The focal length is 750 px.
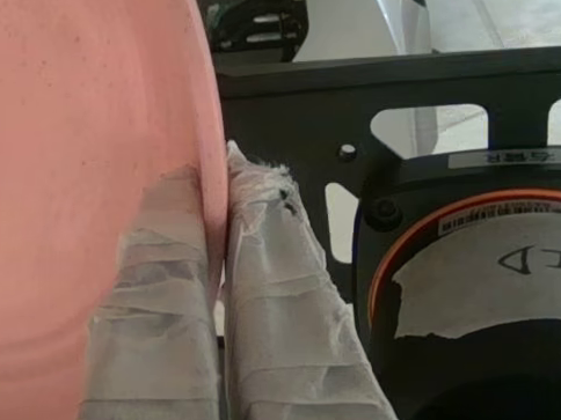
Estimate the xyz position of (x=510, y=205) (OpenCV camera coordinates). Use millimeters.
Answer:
(67, -1, 237)

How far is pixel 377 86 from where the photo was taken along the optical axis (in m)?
0.249

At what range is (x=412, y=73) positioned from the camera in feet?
0.820

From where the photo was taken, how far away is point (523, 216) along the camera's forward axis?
0.767 ft

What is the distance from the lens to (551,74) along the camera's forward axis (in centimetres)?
23.6

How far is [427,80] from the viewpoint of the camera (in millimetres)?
247

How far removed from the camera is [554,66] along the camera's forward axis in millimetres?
237

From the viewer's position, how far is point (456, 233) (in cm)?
23.8

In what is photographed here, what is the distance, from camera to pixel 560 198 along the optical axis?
0.237 m

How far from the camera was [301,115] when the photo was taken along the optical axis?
0.253 meters
